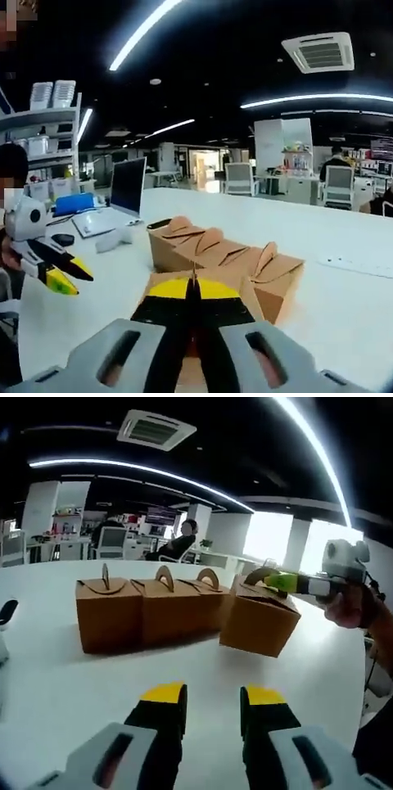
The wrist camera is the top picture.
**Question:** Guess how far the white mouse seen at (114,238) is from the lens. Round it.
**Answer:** 18 in

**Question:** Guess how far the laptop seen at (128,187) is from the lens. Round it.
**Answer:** 29 in

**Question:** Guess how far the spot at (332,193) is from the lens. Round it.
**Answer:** 72 in

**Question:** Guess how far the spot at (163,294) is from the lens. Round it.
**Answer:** 3 in

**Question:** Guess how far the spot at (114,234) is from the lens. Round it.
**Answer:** 18 in

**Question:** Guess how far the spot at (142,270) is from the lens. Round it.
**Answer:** 13 in

